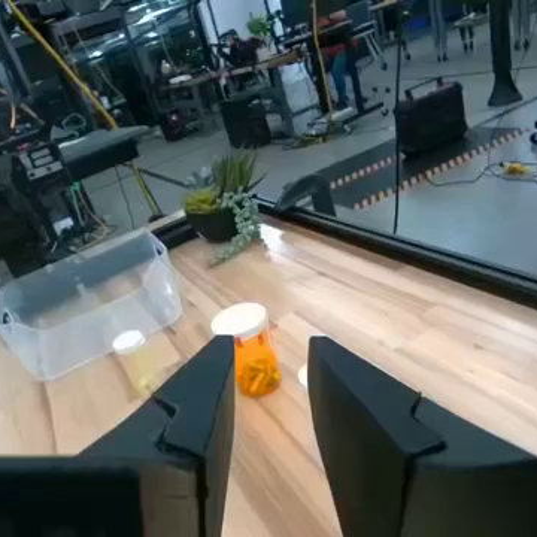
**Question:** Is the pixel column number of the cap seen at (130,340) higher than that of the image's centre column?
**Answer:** no

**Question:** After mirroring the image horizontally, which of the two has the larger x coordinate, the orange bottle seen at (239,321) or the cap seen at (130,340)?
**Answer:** the cap

